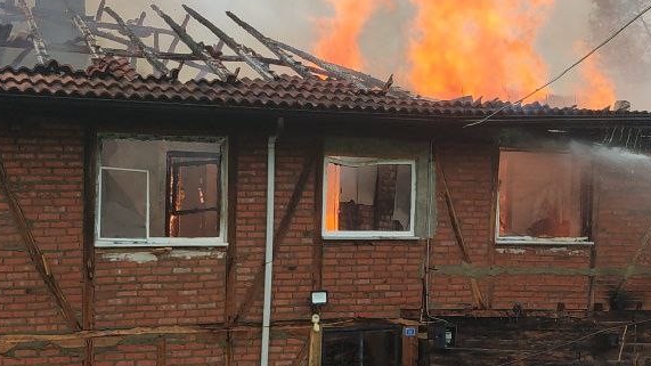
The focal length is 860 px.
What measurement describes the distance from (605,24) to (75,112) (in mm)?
29378

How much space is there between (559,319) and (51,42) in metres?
9.44

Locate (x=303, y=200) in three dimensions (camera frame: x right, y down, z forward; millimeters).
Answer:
(-287, 252, 12575)

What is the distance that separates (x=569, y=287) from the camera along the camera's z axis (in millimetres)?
13233

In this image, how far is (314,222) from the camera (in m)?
12.6

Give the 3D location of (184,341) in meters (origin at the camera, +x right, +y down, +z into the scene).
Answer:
(-1.89, 2.17, 12.06)

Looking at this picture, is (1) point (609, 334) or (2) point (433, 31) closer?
(1) point (609, 334)

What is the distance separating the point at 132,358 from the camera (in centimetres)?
1188

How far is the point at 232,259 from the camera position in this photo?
40.3ft

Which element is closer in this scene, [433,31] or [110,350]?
[110,350]

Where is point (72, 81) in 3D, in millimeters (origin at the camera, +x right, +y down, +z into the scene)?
(-3014, -1214, 11044)

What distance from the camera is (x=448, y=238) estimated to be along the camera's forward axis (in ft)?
42.9

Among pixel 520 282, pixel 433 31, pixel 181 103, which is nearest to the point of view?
pixel 181 103

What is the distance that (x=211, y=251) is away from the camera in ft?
40.1

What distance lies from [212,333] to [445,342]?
3.45 m

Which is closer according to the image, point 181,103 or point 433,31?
point 181,103

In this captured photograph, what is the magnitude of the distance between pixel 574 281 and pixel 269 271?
478 cm

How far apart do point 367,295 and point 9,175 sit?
16.6 ft

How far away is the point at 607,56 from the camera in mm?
38003

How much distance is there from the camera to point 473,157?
13.1m

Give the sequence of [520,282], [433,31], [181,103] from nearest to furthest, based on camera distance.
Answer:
[181,103] → [520,282] → [433,31]

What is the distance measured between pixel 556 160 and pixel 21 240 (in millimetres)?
8051

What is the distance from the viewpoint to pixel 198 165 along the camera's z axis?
14.7 m
